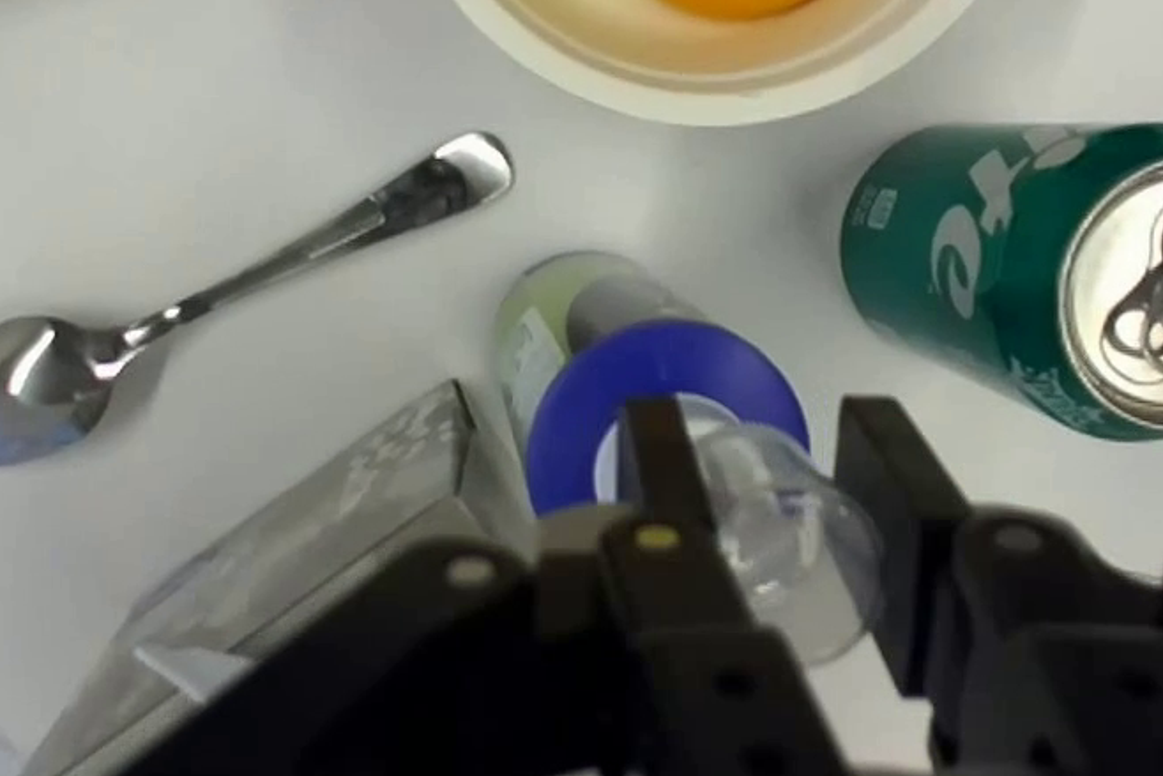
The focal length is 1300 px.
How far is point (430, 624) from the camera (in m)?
0.111
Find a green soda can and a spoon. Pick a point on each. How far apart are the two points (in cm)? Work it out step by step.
Green soda can: at (1089, 262), depth ≈ 25.1 cm
Spoon: at (13, 400), depth ≈ 35.1 cm
Difference across the image ≈ 24.9 cm
Depth difference = 35.1 − 25.1 = 10.0 cm
Total distance = √(difference across the image² + depth difference²) = √(24.9² + 10.0²) = 26.8 cm
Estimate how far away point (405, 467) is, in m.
0.287
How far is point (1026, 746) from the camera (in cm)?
10.3
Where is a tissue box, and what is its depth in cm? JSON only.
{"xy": [421, 483], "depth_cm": 26.2}
